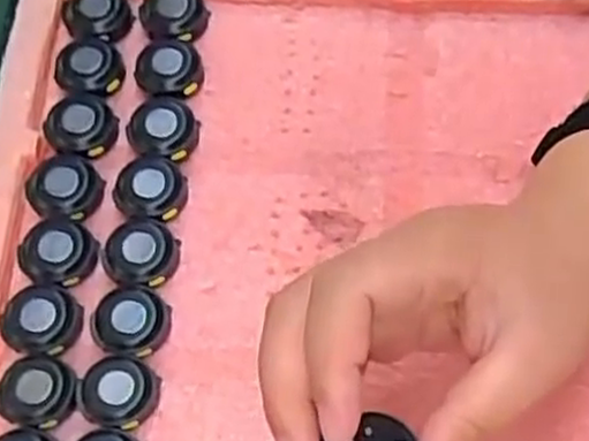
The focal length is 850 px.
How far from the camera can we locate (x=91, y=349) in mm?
365

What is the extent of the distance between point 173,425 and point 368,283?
159 millimetres

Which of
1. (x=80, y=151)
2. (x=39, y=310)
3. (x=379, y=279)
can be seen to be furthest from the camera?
(x=80, y=151)

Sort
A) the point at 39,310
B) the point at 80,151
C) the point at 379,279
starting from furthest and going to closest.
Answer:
the point at 80,151 → the point at 39,310 → the point at 379,279

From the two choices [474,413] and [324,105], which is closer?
[474,413]

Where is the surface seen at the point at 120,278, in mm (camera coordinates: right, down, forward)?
(-73, 25, 374)

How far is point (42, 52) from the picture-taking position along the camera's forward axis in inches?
16.96

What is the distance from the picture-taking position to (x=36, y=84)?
421mm

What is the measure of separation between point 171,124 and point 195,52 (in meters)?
0.04

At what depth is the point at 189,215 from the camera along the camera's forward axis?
1.289 ft

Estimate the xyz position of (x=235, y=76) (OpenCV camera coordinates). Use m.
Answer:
(-0.027, -0.069, 0.427)

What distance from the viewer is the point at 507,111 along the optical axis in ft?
1.32

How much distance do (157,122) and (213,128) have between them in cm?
2.6

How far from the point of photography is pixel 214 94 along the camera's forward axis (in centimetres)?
42.1

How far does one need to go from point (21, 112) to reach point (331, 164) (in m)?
0.14

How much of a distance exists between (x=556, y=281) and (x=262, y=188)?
0.589 ft

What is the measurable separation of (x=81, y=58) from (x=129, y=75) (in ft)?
0.07

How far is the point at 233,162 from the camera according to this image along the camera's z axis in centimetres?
40.7

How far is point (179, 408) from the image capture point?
0.36 metres

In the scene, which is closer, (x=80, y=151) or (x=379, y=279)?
(x=379, y=279)

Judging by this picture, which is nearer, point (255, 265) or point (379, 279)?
point (379, 279)

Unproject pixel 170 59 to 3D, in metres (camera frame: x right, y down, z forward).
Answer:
(-0.057, -0.074, 0.417)

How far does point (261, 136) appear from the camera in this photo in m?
0.41
